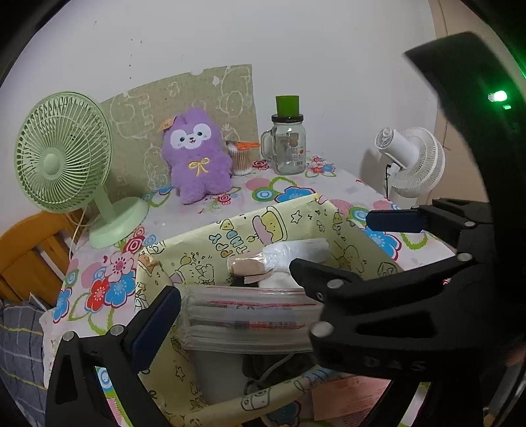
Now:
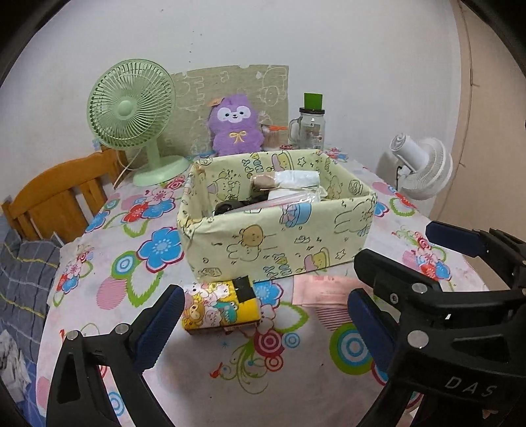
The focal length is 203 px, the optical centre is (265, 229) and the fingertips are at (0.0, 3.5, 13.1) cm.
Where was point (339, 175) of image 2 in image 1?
[359, 246]
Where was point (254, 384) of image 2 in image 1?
out of view
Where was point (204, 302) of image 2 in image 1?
out of view
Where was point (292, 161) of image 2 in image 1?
[283, 220]
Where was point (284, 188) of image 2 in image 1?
[279, 271]
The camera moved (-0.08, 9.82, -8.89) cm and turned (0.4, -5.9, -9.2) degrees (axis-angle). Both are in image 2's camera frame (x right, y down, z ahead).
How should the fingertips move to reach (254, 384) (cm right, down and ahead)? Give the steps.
Same point in image 1: out of view, so can't triangulate
Estimated depth ≈ 13.7 cm
Right of the camera ≈ -0.9 cm
Down from the camera ≈ 13.3 cm
From the fingertips = (right, down, depth) − fingertips = (-0.9, 13.3, 13.7) − (0.0, 3.5, 13.1) = (-0.9, 9.8, 0.6) cm
Between the fingers? no
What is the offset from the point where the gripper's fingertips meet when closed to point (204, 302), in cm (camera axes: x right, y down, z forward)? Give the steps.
Same point in image 1: out of view, so can't triangulate
Estimated depth ≈ 17.7 cm
Right of the camera ≈ -5.7 cm
Down from the camera ≈ 6.9 cm
From the fingertips = (right, down, depth) − fingertips = (-5.7, 6.9, 17.7) − (0.0, 3.5, 13.1) = (-5.7, 3.4, 4.6) cm
Between the fingers? no
